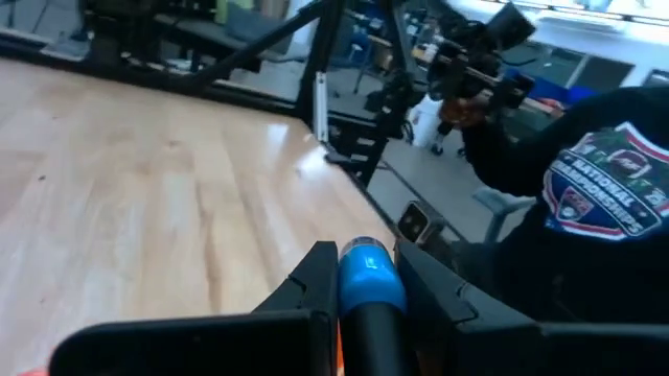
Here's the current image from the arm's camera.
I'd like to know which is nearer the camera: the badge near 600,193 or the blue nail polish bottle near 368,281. blue nail polish bottle
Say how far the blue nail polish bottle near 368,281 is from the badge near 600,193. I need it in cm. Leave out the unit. 70.5
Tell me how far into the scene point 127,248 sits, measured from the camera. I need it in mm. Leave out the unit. 267
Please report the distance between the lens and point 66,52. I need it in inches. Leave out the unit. 20.8
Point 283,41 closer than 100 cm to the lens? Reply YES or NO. YES
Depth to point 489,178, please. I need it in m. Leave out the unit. 0.809
